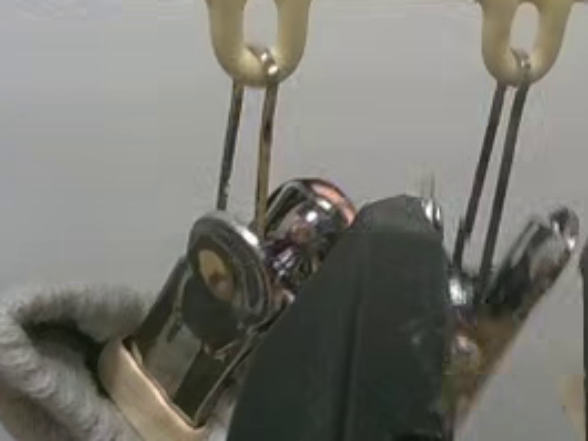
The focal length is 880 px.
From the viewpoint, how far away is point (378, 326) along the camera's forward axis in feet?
0.235

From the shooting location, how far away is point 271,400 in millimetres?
68

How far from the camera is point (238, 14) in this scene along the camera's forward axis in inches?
5.83

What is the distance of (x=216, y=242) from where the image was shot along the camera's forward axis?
139 mm

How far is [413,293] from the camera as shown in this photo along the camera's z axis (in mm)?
76

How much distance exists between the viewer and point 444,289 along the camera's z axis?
0.078 m

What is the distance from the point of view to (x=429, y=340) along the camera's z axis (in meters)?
0.071

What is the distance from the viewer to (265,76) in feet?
0.509

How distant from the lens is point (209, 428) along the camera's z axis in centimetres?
15.8
